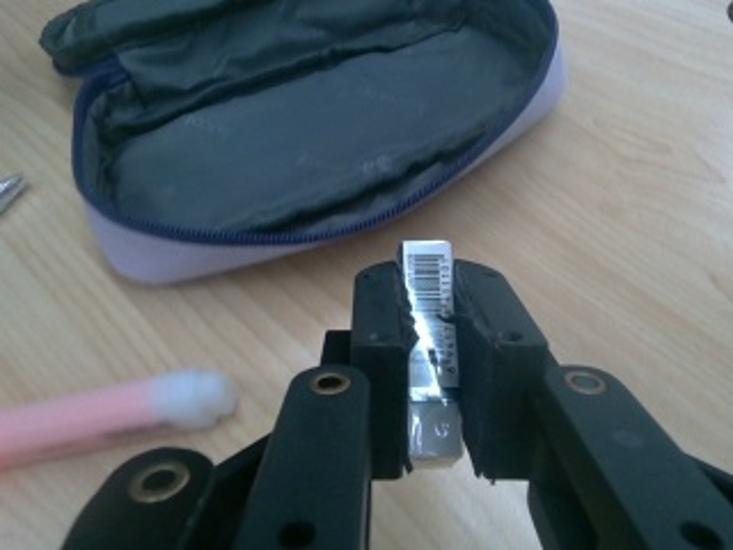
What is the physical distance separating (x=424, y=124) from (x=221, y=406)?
0.480ft

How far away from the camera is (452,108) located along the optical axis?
227 mm

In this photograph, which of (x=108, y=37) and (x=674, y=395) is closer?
(x=674, y=395)

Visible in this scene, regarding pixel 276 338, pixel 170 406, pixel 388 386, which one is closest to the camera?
pixel 388 386

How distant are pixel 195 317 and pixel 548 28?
0.187 meters

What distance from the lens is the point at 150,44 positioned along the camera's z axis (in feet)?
0.799

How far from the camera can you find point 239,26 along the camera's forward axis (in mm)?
253

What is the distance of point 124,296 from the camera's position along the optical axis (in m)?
0.201

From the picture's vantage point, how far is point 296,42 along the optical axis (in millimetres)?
262

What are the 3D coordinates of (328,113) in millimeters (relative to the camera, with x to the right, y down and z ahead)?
(-18, -77, 238)

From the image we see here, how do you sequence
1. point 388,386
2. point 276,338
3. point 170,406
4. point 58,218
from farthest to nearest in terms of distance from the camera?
point 58,218, point 276,338, point 170,406, point 388,386

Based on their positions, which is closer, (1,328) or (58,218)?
(1,328)

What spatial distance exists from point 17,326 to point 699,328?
25.8 cm

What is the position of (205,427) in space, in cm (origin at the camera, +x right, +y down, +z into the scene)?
(-5.4, 5.1, 16.9)

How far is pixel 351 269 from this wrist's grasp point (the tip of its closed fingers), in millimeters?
90

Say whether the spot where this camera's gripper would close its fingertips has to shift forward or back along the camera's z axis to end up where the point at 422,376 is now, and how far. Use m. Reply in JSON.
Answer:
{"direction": "back", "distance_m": 0.023}

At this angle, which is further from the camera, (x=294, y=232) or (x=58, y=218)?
(x=58, y=218)

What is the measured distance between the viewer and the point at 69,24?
0.278 meters

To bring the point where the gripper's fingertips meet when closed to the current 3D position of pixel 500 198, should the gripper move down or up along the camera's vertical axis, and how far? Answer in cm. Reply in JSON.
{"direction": "up", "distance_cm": 3.9}

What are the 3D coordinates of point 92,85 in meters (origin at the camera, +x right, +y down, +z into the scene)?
(-0.122, -0.084, 0.224)

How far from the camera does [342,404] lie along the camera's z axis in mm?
67

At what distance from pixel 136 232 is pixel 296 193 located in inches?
2.59

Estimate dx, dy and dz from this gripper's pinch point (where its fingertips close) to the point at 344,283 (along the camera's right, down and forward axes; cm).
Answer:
(-2.1, -0.3, 8.4)

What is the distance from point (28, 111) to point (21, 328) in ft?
0.458

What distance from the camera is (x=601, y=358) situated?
171 millimetres

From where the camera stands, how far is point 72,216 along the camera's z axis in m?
0.227

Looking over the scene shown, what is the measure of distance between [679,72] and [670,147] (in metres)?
0.056
